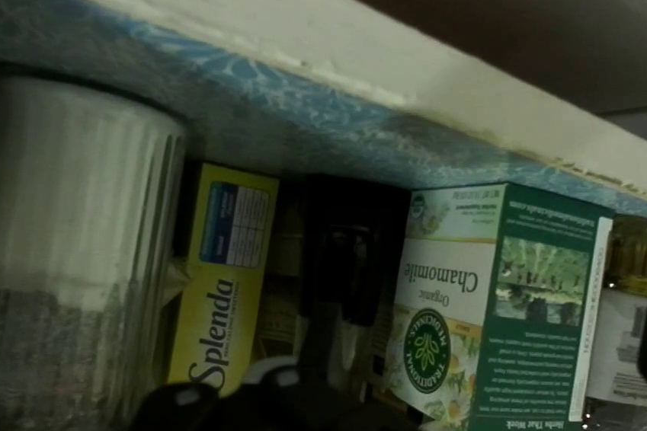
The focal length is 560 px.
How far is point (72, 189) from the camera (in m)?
0.181
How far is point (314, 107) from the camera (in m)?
0.171
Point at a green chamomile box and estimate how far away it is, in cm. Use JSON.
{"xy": [499, 280], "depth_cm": 24.4}
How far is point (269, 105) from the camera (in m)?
0.175
